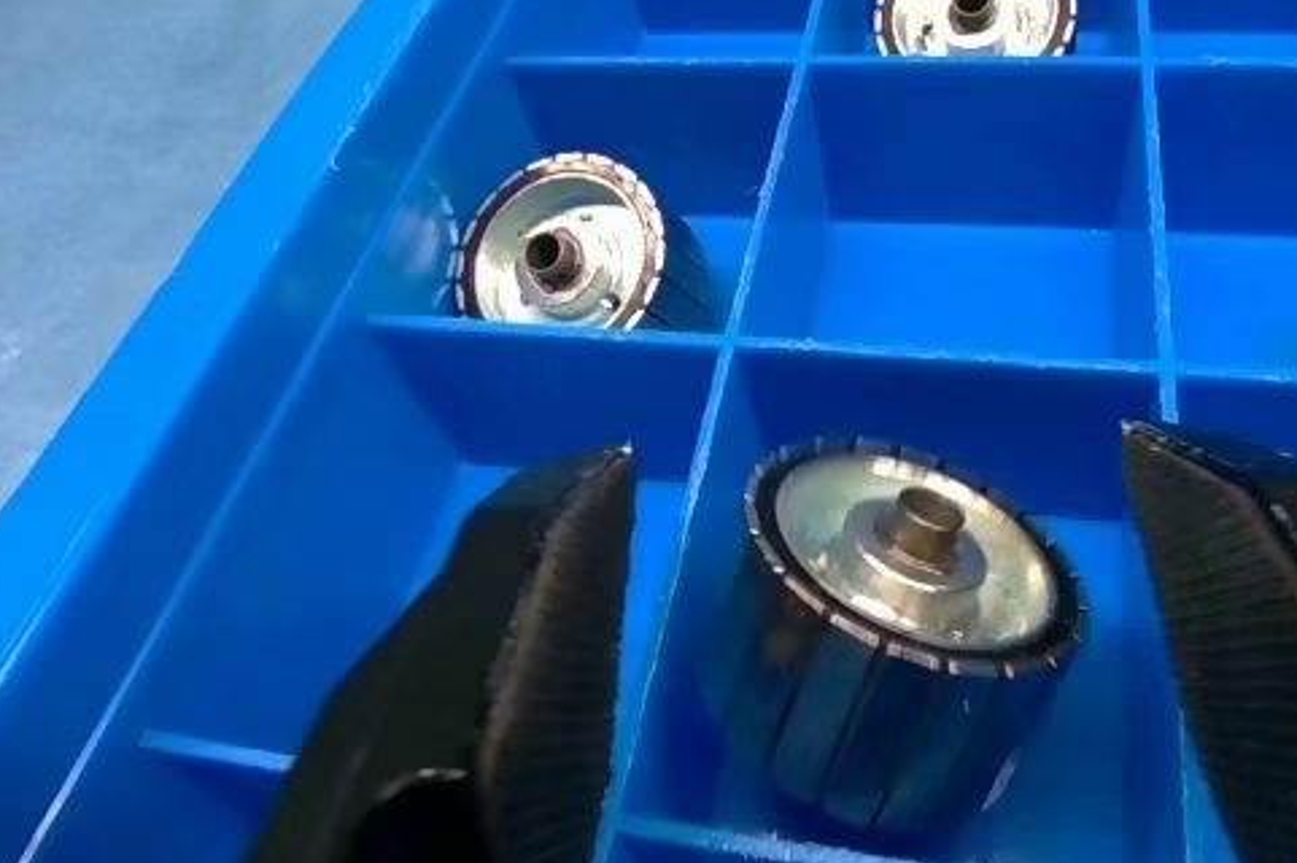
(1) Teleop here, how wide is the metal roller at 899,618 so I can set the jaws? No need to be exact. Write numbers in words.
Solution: four centimetres
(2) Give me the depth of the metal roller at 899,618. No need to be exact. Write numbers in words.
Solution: eleven centimetres
